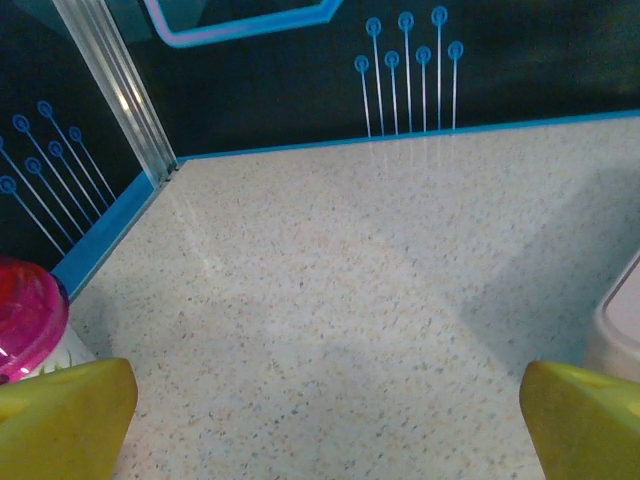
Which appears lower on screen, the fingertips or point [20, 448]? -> Point [20, 448] is lower in the photo.
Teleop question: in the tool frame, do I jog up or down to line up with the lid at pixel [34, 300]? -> You'd move down.
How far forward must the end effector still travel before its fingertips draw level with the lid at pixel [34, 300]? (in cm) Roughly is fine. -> 10cm from the fingertips.
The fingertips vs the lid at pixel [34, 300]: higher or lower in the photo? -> The fingertips are lower in the photo.
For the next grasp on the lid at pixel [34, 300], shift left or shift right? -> Left, no doubt.
